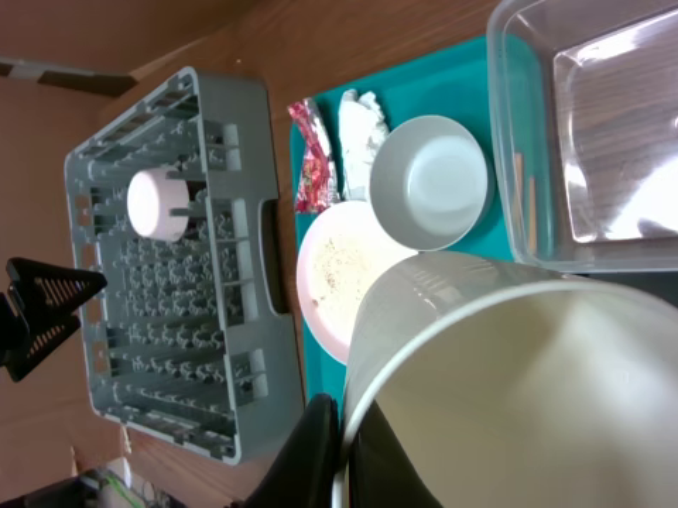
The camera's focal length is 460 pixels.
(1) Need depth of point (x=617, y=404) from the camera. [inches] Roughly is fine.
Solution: 5in.
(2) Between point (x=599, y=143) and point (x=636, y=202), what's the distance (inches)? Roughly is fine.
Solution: 2in.
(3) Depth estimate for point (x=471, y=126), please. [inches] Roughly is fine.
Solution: 17in.
